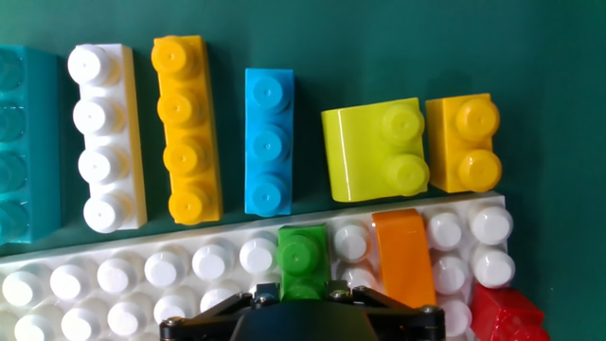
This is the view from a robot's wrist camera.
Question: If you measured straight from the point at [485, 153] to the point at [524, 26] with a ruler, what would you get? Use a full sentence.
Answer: The point at [524, 26] lies at a distance from the point at [485, 153] of about 11 cm.

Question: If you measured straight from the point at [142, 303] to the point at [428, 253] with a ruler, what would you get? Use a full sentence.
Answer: The point at [428, 253] lies at a distance from the point at [142, 303] of about 21 cm.

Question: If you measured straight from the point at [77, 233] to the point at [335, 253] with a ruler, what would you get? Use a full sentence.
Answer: The point at [335, 253] lies at a distance from the point at [77, 233] of about 20 cm.

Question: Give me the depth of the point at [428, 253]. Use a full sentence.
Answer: The distance from the camera to the point at [428, 253] is 31 cm.

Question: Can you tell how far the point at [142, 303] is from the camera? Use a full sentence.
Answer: The point at [142, 303] has a depth from the camera of 30 cm.

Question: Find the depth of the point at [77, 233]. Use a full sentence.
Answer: From the lens, the point at [77, 233] is about 32 cm away.

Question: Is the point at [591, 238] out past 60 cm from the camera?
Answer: no

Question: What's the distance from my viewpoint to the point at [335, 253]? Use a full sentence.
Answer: The depth at the point at [335, 253] is 30 cm.

